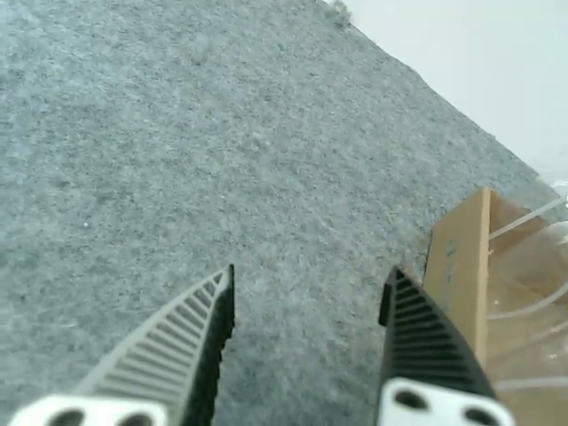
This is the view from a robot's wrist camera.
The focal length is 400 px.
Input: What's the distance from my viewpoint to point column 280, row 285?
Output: 20.2 centimeters.
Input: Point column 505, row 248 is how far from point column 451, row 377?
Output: 20.8 centimeters.
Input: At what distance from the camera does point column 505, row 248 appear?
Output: 25.8 centimeters.
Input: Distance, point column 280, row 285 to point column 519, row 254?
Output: 16.3 centimeters.
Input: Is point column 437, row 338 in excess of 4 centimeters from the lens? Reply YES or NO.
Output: YES.
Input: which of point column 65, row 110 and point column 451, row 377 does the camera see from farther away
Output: Point column 65, row 110.
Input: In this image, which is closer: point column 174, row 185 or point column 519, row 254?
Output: Point column 174, row 185.
